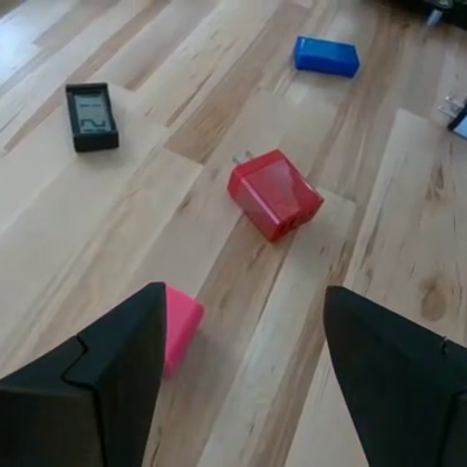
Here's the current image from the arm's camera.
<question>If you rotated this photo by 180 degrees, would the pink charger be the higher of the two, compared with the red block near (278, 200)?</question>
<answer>yes</answer>
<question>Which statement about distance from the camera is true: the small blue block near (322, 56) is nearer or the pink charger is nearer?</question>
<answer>the pink charger is nearer</answer>
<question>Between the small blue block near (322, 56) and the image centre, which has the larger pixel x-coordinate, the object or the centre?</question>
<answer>the object</answer>
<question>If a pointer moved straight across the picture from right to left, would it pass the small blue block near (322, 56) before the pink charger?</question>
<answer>yes</answer>
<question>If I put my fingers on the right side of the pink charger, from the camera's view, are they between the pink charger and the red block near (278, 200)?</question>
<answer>yes</answer>
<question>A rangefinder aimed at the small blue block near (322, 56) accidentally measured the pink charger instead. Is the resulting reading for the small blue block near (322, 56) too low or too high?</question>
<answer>too low</answer>
